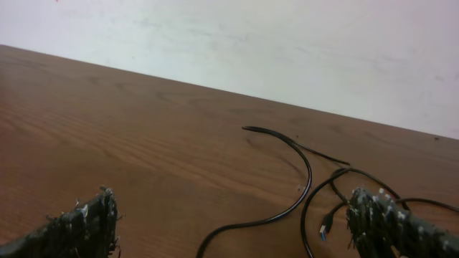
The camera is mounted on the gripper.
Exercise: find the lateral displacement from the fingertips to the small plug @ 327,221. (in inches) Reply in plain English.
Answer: The horizontal offset in the image from the tool tip to the small plug @ 327,221 is 5.0 inches right.
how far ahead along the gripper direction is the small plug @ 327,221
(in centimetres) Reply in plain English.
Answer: The approach-axis offset between the TCP and the small plug @ 327,221 is 14.8 centimetres.
